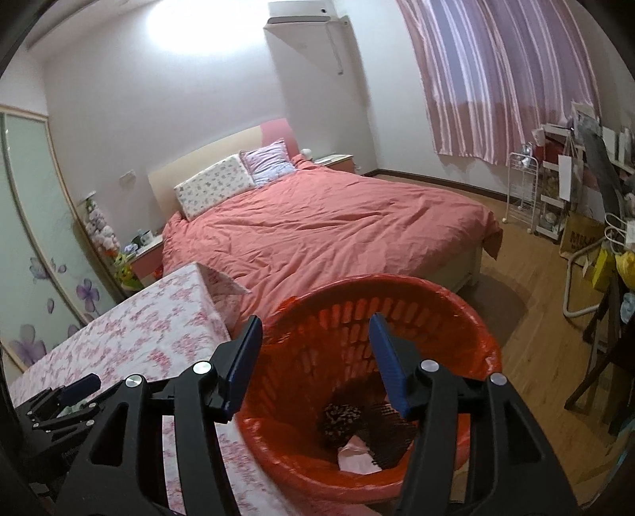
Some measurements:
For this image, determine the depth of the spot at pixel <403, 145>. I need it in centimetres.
around 249 cm
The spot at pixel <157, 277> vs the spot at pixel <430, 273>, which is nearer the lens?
the spot at pixel <430, 273>
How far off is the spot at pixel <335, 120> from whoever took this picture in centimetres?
around 248 cm
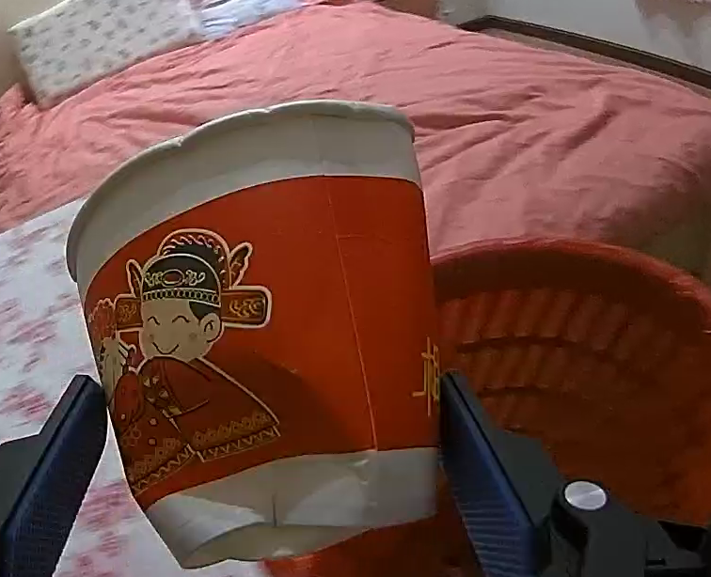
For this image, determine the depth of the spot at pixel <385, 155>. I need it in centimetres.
around 11 cm
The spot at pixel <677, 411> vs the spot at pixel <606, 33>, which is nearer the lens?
the spot at pixel <677, 411>
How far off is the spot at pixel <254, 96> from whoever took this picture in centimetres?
around 142 cm
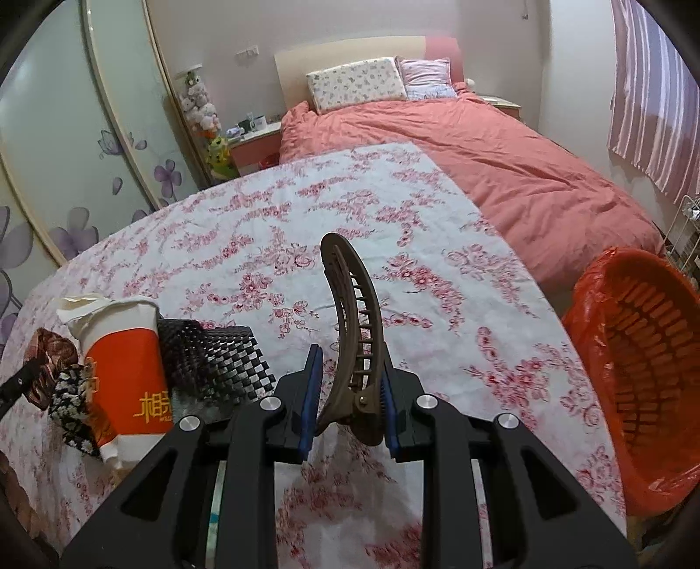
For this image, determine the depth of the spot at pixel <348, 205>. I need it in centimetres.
around 26 cm
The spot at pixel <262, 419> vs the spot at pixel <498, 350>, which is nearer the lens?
the spot at pixel <262, 419>
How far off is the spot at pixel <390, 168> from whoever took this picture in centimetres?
around 31 cm
